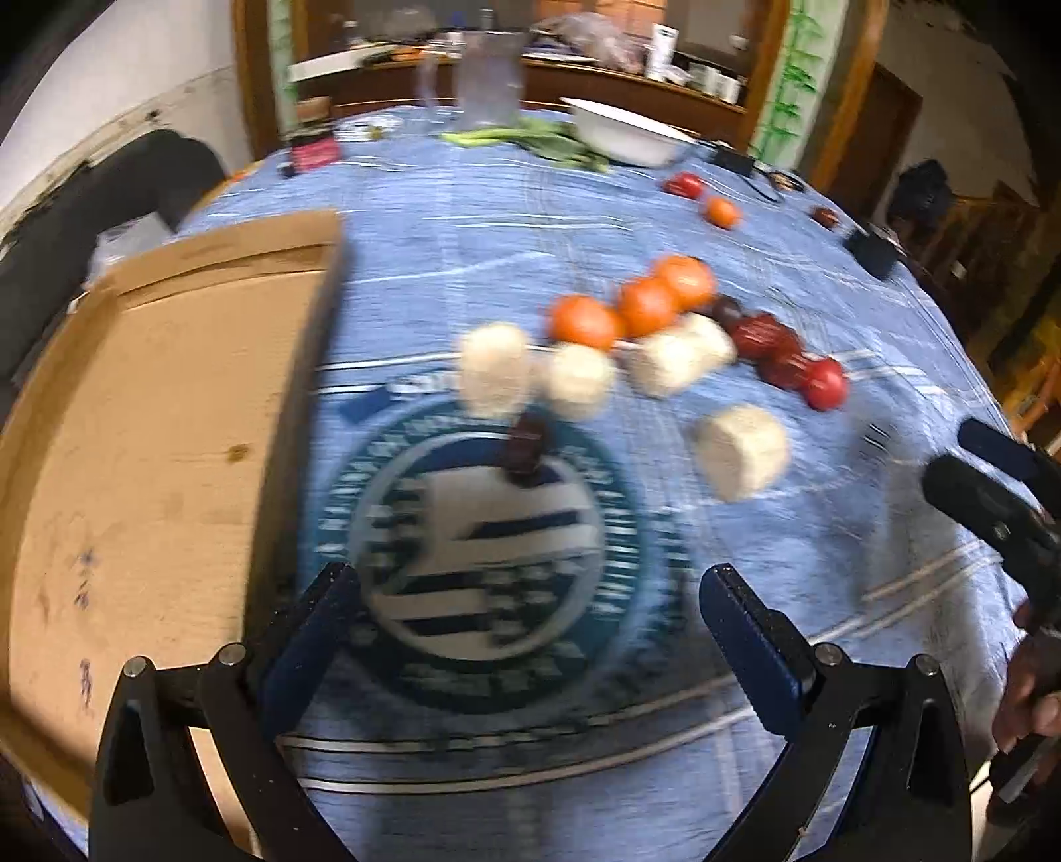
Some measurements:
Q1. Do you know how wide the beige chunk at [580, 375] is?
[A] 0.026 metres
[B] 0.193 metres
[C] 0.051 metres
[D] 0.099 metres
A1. [A] 0.026 metres

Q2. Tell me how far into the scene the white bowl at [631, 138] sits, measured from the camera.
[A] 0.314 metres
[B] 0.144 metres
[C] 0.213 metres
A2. [A] 0.314 metres

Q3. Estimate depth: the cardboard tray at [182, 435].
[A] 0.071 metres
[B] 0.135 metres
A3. [B] 0.135 metres

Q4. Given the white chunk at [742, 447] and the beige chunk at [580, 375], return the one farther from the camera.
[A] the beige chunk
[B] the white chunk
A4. [A] the beige chunk

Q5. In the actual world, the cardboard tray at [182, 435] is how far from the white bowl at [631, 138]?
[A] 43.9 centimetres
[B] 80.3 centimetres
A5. [A] 43.9 centimetres

